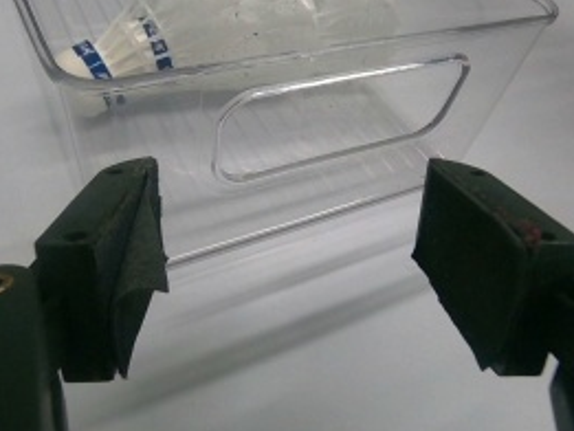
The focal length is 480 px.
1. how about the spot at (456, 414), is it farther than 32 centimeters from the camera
No.
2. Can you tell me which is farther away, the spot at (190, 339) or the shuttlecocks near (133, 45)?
That's the shuttlecocks near (133, 45).
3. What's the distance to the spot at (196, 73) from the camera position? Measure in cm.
Its depth is about 10.3 centimeters.
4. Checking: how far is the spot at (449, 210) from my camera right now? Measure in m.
Maybe 0.098 meters.
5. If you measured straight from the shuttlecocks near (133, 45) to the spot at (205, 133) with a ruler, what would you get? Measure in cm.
Straight line: 8.3 centimeters.
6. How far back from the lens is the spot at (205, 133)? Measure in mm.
The camera is 120 millimeters from the spot at (205, 133).
